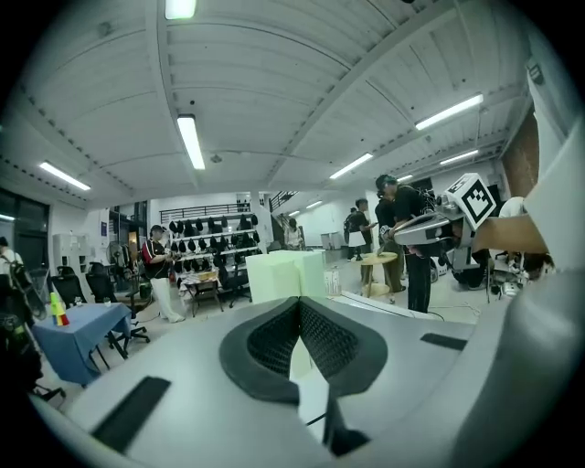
<question>Distance of the surface at x=207, y=150 from camera < 1 m?</question>
<answer>no</answer>
<question>Please determine how far apart the surface at x=309, y=143 and the surface at x=207, y=304 are.</question>
<answer>3.80 m</answer>
<question>Give me the range from the camera to the surface at x=207, y=304.</question>
<answer>2.30 m</answer>
<question>Tell me the distance from the viewpoint to the surface at x=243, y=170.</question>
<answer>3.11 m</answer>
<question>In this picture, how far from the camera is the surface at x=214, y=186?</question>
<answer>3.39 m</answer>
<question>Please identify which of the surface at x=177, y=147 and the surface at x=309, y=143 is nearest the camera.</question>
<answer>the surface at x=177, y=147</answer>
